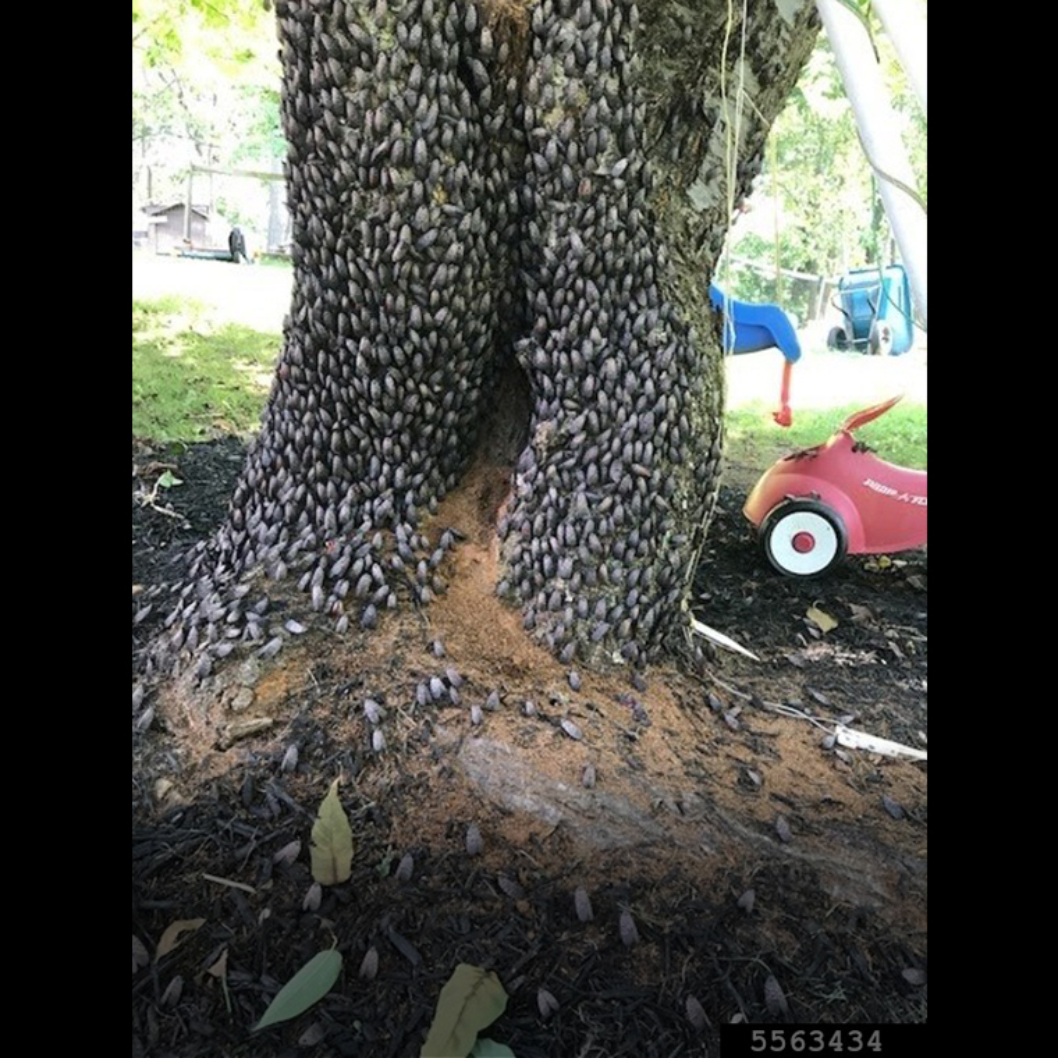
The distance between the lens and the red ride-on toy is one hundred eighty-four centimetres.
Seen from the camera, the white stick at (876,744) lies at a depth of one hundred forty-nine centimetres.
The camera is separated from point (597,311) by one hundred forty-one centimetres.
